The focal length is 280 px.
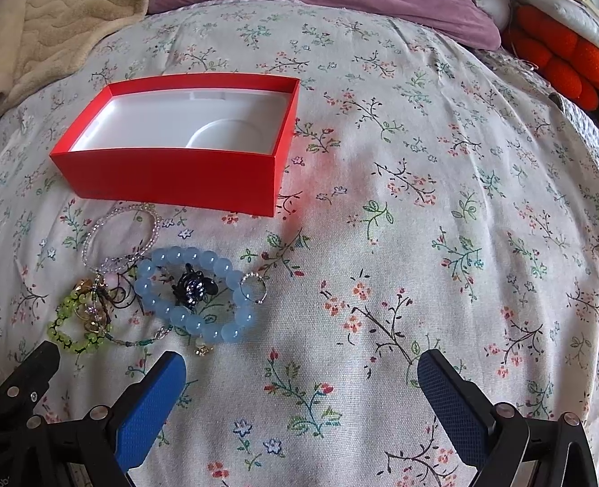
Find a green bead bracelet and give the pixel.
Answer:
(73, 330)

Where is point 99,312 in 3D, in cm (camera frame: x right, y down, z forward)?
(-13.1, 4.1, 14.3)

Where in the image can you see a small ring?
(252, 288)

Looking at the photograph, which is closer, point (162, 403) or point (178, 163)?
point (162, 403)

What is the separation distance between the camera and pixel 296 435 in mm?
117

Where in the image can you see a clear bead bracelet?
(121,238)

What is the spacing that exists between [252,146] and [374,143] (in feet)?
0.37

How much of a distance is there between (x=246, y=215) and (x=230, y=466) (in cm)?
15.6

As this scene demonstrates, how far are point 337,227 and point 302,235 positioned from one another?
0.02m

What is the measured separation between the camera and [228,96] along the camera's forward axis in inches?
7.52

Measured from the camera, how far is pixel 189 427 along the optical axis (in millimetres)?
116

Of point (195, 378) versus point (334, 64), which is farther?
point (334, 64)

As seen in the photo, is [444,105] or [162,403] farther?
[444,105]

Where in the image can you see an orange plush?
[562,61]

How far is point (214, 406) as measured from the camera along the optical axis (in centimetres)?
12.4

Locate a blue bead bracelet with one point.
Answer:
(194,317)

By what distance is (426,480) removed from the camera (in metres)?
0.10

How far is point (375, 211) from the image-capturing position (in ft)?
0.61

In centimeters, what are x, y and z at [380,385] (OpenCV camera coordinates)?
(4.5, 7.7, 13.3)

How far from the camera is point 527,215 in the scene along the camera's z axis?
0.21 metres

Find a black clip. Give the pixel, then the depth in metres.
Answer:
(192,288), 0.149 metres

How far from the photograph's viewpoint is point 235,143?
6.87 inches

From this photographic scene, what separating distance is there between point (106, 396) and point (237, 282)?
0.361ft
